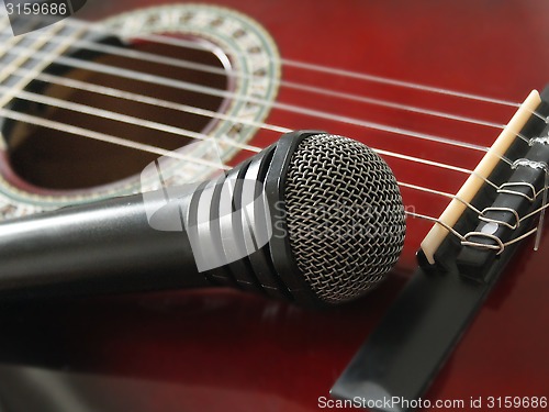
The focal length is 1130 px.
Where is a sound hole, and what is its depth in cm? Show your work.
Pixel: (105, 157)
Opposite edges: (11, 164), (222, 67)
Size in the image = √((222 − 11)² + (164 − 67)²) = 232 px
True size ≈ 8.8 cm
Distance from the camera = focal length × true size ÷ size in the image = 1130 × 8.8 ÷ 232 = 42.9 cm
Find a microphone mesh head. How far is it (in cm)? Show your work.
Pixel: (342, 215)
Opposite edges: (331, 136), (353, 297)
Size in the image = √((353 − 331)² + (297 − 136)²) = 162 px
True size ≈ 4.5 cm
Distance from the camera = focal length × true size ÷ size in the image = 1130 × 4.5 ÷ 162 = 31.4 cm
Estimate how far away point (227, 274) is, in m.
0.329
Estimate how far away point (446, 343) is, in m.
0.329
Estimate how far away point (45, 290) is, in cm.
35.1
